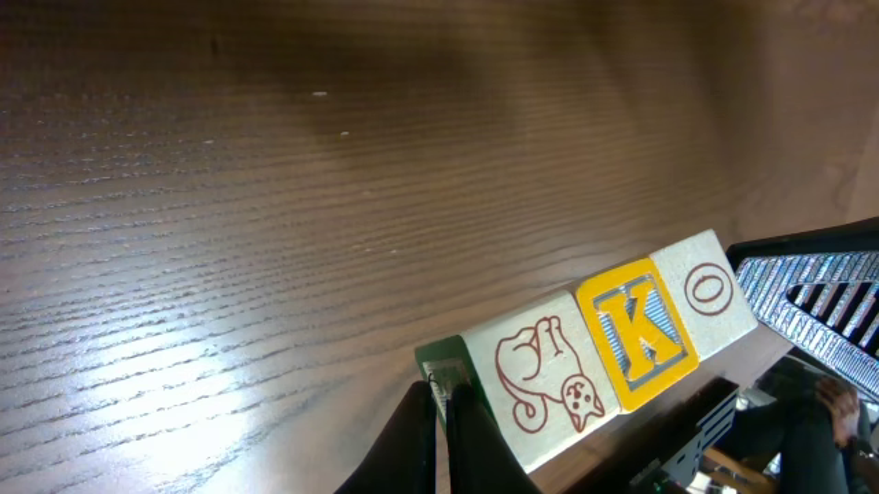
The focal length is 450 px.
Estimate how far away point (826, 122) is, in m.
0.511
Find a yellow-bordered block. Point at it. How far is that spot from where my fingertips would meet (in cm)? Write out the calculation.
Where the fingertips would meet: at (437, 406), depth ≈ 9.5 cm
Yellow-bordered block: at (624, 299), depth ≈ 10.1 cm
Forward = object depth − fingertip depth = 10.1 − 9.5 = 0.6 cm
Right of the fingertips ≈ 4.2 cm
Down from the fingertips ≈ -2.2 cm
Distance = √(forward² + right² + down²) = √(0.6² + 4.2² + (-2.2)²) = 4.8 cm
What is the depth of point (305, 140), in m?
0.169
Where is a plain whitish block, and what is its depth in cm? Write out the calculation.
Pixel: (691, 261)
Edge pixels: (680, 241), (729, 343)
Apparent size = √((729 − 680)² + (343 − 241)²) = 113 px
Actual size ≈ 2.7 cm
Depth = focal length × actual size / apparent size = 450 × 2.7 / 113 = 10.8 cm
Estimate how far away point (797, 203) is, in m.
0.514
